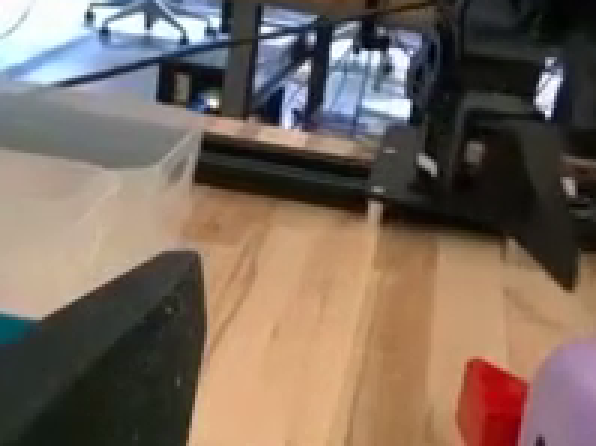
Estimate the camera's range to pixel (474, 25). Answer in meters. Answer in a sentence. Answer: Looking through the camera, pixel (474, 25) is about 0.655 meters away.
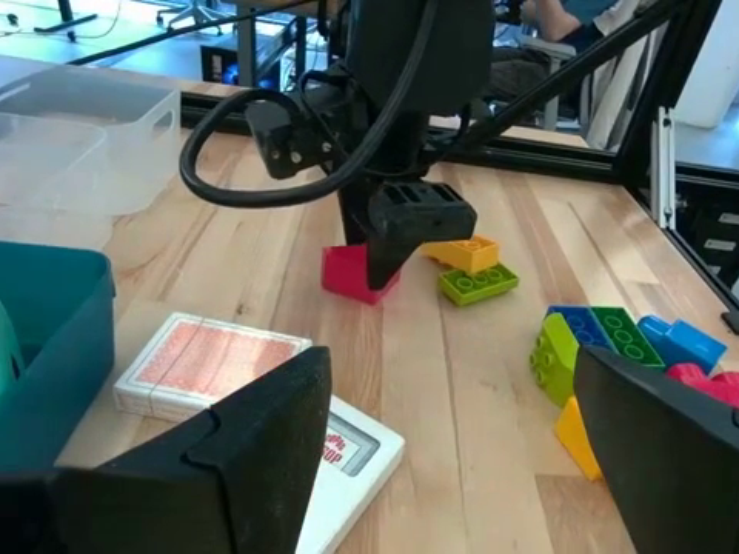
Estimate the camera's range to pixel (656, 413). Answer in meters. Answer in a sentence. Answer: Looking through the camera, pixel (656, 413) is about 0.073 meters away.
